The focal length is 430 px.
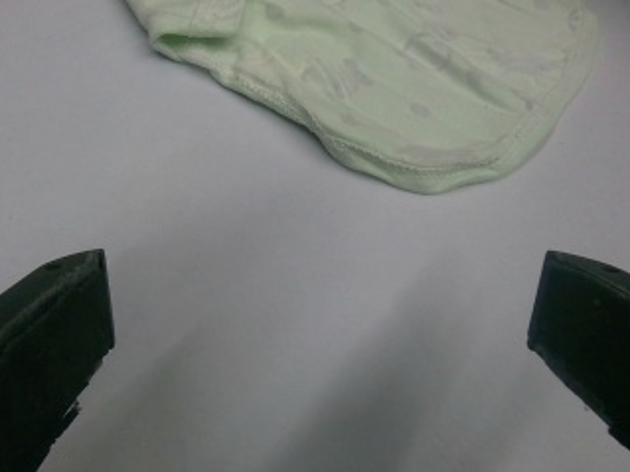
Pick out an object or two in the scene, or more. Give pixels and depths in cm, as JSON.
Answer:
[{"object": "hem", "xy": [429, 180], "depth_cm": 15.8}]

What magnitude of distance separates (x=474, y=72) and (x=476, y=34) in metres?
0.037

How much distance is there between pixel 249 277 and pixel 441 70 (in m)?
0.132

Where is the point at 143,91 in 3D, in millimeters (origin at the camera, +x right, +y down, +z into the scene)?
(-67, -56, 162)

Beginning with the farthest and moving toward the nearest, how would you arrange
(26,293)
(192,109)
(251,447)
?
(192,109), (251,447), (26,293)

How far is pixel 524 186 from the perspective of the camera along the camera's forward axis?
0.171m

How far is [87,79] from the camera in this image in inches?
6.32

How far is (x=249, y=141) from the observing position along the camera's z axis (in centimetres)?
15.7

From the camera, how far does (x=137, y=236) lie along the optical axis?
129 mm

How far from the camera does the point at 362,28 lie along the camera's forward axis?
196mm

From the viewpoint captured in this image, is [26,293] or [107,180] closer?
[26,293]

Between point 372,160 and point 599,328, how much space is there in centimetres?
9.5

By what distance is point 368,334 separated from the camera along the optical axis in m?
0.126

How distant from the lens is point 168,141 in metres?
0.151

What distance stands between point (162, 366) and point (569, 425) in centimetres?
11.3

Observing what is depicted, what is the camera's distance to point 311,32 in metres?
0.190

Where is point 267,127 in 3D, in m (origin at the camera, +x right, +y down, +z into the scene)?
(-0.018, -0.041, 0.163)

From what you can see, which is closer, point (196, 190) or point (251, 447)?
point (251, 447)
